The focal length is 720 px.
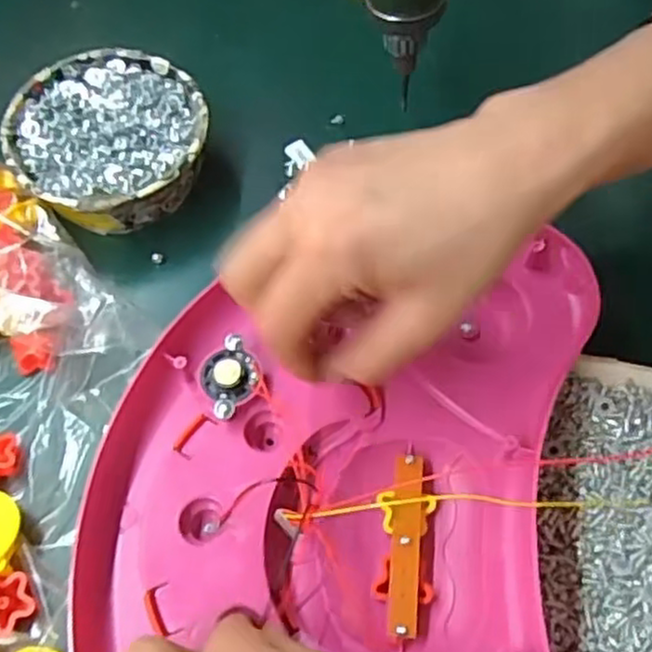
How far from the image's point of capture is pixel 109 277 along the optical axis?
0.44 m

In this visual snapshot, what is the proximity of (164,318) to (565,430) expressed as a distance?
23.6 centimetres

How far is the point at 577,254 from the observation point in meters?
0.37

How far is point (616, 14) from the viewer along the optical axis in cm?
52.7

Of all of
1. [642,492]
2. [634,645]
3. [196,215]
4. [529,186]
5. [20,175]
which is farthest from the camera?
[196,215]

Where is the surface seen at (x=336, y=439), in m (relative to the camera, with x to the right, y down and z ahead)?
(0.005, 0.054, 0.345)

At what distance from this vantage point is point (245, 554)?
0.32 meters

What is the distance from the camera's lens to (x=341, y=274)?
0.851ft

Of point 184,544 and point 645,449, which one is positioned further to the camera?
point 645,449

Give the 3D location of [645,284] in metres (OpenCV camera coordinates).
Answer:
(0.550, -0.071, 1.251)

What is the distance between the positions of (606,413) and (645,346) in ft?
3.32

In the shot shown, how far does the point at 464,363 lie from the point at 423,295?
0.10 metres

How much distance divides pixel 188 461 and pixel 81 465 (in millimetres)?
70

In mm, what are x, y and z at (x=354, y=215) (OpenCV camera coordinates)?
(10, -39, 257)

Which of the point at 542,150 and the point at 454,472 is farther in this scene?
the point at 454,472

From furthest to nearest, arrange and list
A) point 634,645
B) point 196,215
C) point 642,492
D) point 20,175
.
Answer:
point 196,215 > point 20,175 > point 642,492 > point 634,645

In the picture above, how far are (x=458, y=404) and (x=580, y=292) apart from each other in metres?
0.09

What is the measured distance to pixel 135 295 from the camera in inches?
17.13

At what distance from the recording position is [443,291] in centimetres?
26.8

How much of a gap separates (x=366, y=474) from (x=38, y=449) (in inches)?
6.48

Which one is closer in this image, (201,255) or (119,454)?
(119,454)

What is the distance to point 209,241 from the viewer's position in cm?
44.5

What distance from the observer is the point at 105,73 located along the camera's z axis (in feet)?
1.45
